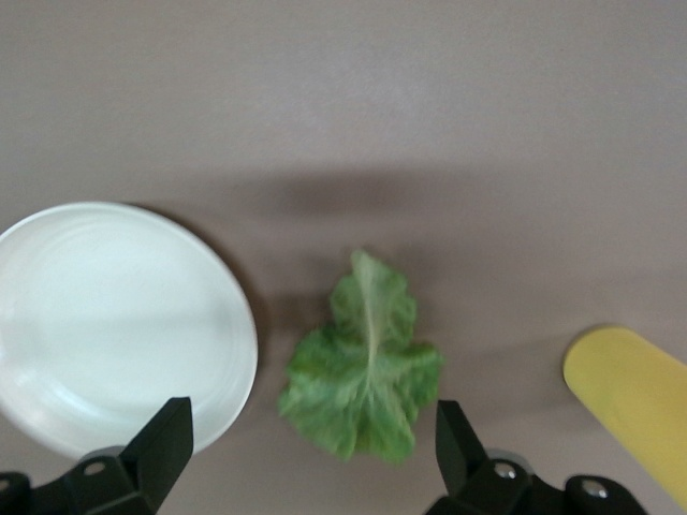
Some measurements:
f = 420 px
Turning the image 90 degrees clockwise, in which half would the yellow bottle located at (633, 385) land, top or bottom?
bottom
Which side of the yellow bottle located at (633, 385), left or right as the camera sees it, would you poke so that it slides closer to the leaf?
right
